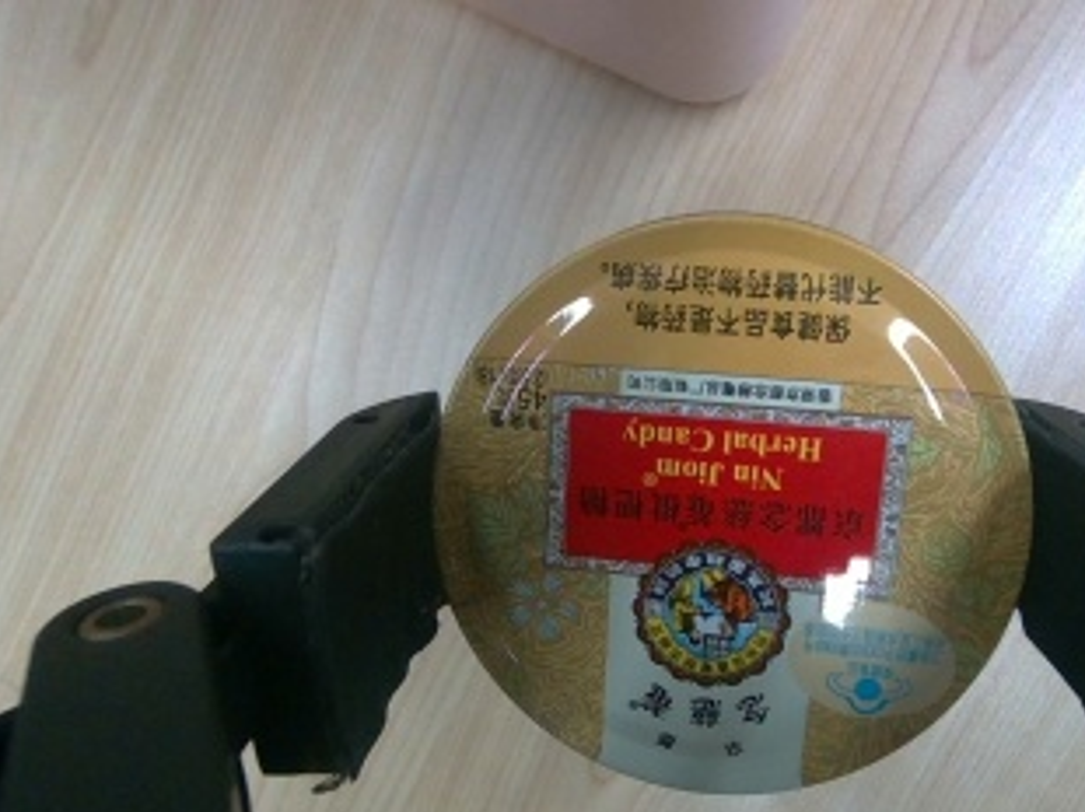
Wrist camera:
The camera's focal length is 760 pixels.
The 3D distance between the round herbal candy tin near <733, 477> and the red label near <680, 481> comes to 0.2 inches.
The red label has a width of 0.5 inches.
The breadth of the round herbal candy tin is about 2.6 inches.
